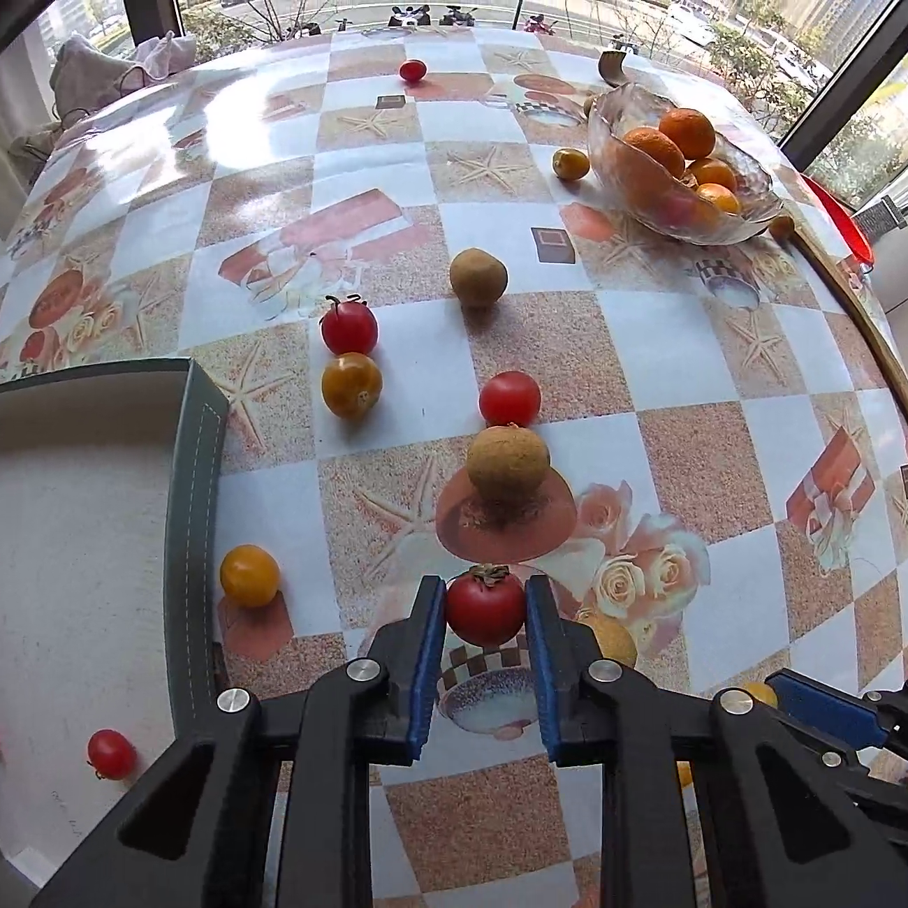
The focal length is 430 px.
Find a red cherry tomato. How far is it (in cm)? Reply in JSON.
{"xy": [510, 395], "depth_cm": 15.0}
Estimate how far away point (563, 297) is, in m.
0.185
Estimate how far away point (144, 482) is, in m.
0.135
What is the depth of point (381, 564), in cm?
14.8
